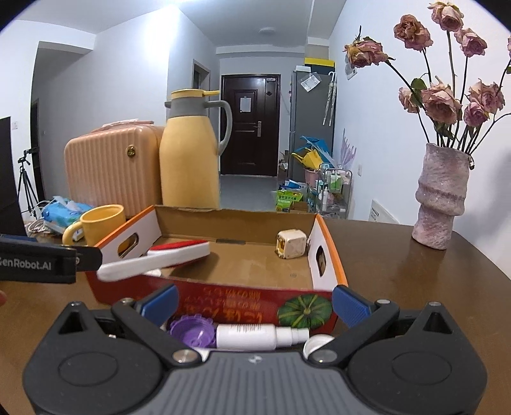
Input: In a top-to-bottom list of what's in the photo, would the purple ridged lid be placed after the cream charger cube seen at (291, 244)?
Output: yes
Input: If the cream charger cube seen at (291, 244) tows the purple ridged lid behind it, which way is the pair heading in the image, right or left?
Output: right
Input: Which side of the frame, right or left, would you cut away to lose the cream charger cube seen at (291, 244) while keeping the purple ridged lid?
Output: right
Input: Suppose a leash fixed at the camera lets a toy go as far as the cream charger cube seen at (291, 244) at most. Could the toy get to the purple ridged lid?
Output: yes
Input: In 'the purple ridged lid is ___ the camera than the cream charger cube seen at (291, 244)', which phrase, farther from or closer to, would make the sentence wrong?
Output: farther from
